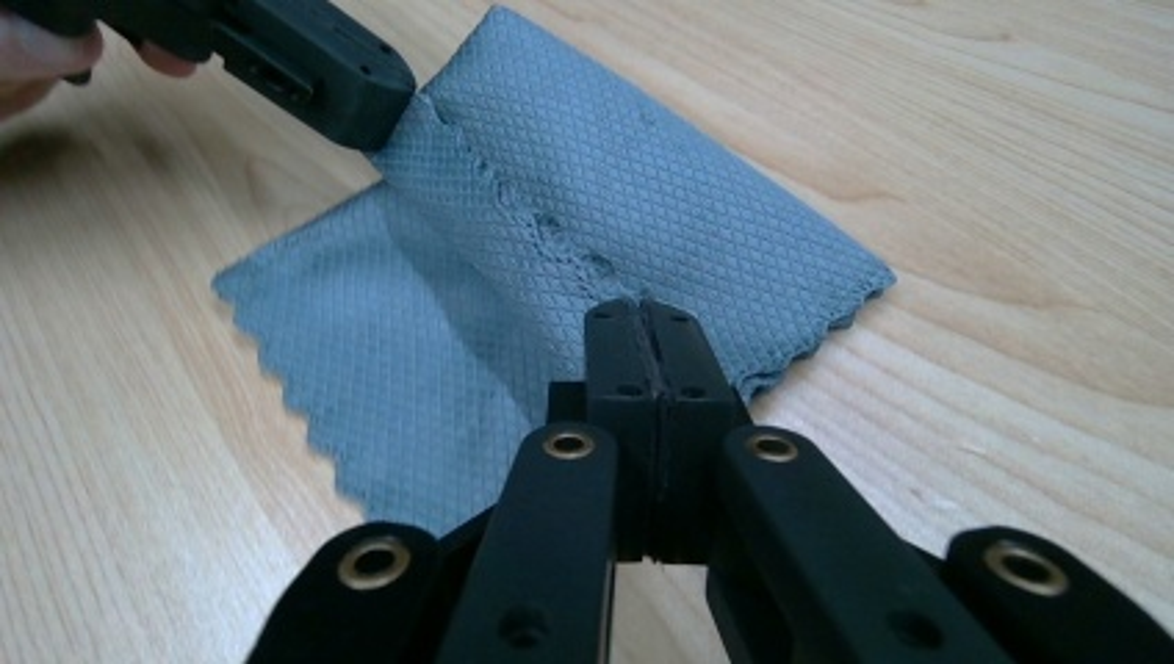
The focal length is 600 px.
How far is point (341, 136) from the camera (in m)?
0.152
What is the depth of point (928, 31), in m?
0.214
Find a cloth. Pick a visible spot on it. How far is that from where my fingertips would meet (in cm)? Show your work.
Where the fingertips would meet: pixel (633, 366), depth ~ 11.2 cm
Cloth: pixel (555, 203), depth ~ 13.9 cm
Forward = object depth - fingertip depth = 13.9 - 11.2 = 2.7 cm
Right of the fingertips ~ -1.6 cm
Down from the fingertips ~ -3.6 cm
Total distance = sqrt(forward**2 + right**2 + down**2) = sqrt(2.7**2 + (-1.6)**2 + (-3.6)**2) = 4.8 cm
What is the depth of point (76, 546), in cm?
12.8
